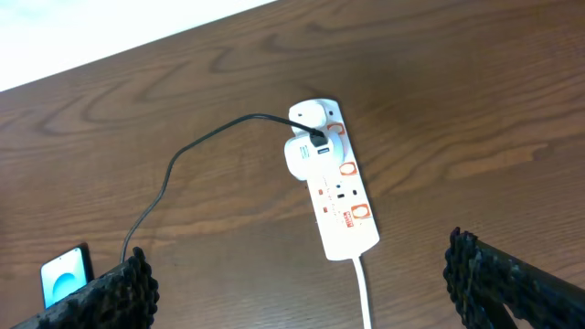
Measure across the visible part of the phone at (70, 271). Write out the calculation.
True size: about 7.8 cm
Endpoints: (42, 288), (90, 260)
Size in the image = sqrt((90 - 42)^2 + (288 - 260)^2) = 56 px
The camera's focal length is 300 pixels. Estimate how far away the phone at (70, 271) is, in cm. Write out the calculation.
Distance = focal length * true size / size in the image = 300 * 7.8 / 56 = 41.8 cm
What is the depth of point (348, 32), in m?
0.45
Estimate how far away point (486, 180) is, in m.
0.35
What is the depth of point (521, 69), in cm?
37.9
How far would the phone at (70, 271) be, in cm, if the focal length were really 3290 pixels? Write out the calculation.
Distance = focal length * true size / size in the image = 3290 * 7.8 / 56 = 458.2 cm
